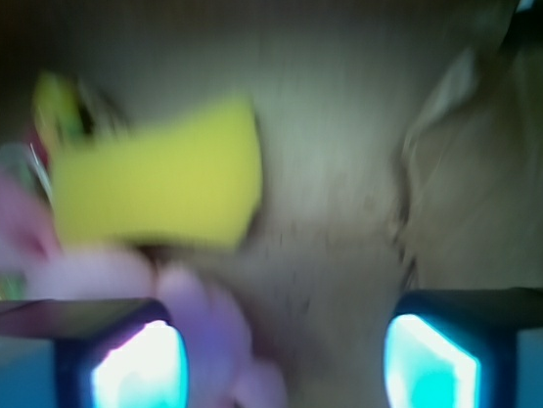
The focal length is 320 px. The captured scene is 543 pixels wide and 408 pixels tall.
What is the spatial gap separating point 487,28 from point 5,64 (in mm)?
167

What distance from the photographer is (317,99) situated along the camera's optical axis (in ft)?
0.374

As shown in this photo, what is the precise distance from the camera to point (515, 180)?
4.28 inches

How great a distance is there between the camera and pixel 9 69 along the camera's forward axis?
0.105 metres

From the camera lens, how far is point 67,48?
0.343ft

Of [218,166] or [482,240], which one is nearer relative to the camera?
[218,166]

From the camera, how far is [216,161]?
0.086 m

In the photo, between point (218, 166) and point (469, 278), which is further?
point (469, 278)

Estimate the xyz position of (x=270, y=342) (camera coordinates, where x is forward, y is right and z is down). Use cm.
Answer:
(11.3, 0.0, 4.9)

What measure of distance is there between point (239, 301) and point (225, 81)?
0.078 metres

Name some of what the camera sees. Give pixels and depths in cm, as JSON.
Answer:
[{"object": "yellow block", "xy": [160, 184], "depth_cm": 8.2}]

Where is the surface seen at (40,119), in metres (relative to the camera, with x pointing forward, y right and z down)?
(0.087, -0.065, -0.024)

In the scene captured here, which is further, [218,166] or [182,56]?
[182,56]

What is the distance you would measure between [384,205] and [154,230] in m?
0.077

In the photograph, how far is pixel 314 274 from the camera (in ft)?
0.375

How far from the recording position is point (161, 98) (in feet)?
0.371

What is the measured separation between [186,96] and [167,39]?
0.063 ft

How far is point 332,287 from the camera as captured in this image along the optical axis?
0.114m
